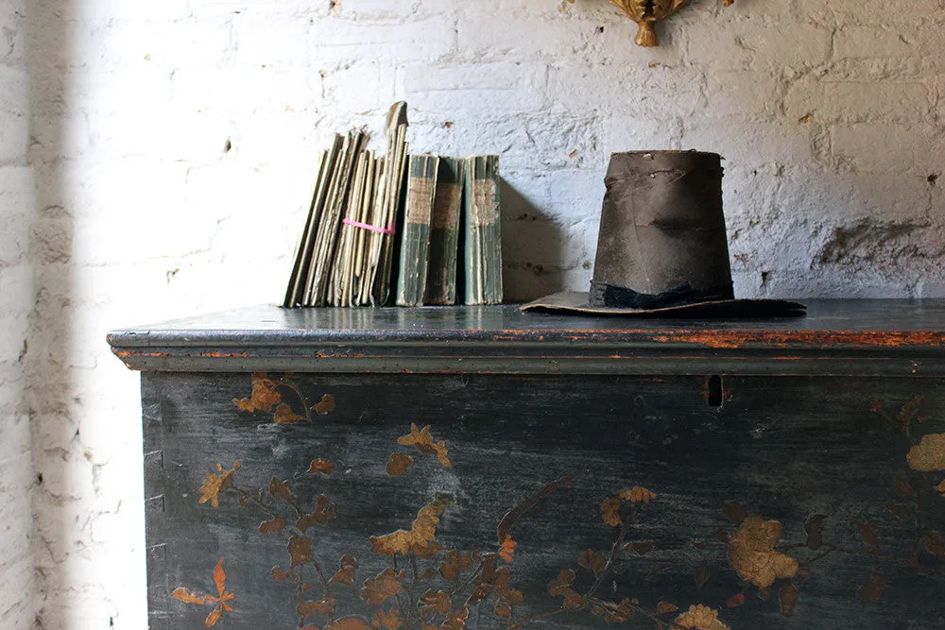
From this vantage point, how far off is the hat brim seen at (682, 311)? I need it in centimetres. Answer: Looks like 121.6 centimetres.
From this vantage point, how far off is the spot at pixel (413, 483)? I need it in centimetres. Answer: Looks like 118.5 centimetres.
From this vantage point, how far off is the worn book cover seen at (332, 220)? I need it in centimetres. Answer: Looks like 142.7 centimetres.
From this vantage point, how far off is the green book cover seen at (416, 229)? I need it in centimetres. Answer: Looks like 142.1 centimetres.
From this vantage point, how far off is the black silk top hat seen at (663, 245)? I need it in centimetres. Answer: Looks like 129.2 centimetres.
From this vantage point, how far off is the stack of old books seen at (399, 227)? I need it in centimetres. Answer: Looks like 143.9 centimetres.
